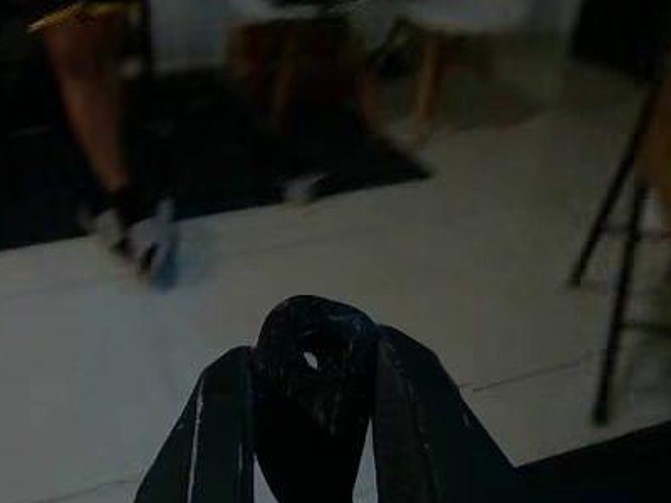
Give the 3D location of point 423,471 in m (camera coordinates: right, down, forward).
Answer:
(0.009, 0.024, 0.075)

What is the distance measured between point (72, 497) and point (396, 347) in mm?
1067

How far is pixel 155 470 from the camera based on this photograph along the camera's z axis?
7.9cm

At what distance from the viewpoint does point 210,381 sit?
8.8cm

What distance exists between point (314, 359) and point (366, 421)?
1.1 centimetres

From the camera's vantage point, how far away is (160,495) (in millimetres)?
73

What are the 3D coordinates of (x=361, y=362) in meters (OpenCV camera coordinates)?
(0.003, 0.015, 0.096)

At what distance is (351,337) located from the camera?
97 millimetres

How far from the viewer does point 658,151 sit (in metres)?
1.019

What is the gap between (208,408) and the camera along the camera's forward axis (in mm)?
83

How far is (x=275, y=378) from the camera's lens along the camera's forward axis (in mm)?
96

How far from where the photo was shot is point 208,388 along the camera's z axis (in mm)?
87

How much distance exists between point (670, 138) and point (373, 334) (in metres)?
1.013

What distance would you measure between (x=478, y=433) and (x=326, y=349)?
0.024 m

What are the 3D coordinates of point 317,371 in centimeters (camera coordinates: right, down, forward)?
(-0.3, 1.7, 9.7)

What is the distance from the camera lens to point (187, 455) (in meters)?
0.077
